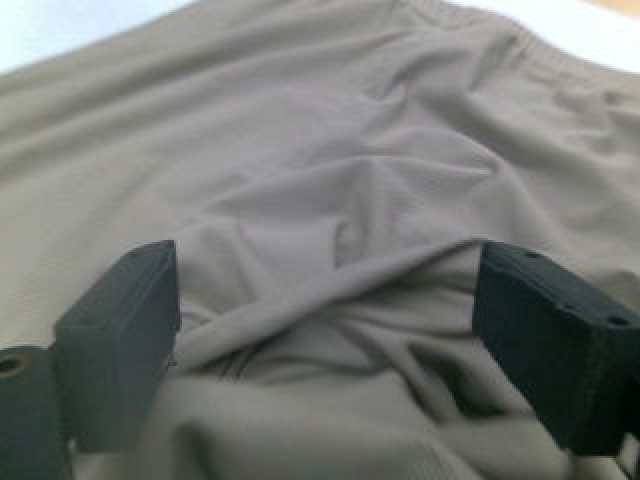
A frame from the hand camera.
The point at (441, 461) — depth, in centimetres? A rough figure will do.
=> About 12 centimetres.
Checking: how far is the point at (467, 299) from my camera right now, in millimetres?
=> I'd estimate 169 millimetres.
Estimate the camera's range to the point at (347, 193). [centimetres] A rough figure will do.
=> 20 centimetres.
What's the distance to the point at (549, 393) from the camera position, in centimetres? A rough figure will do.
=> Looks like 8 centimetres.
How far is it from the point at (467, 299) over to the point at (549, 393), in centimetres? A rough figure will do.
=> Looks like 9 centimetres.
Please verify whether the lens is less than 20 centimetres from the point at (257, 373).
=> yes
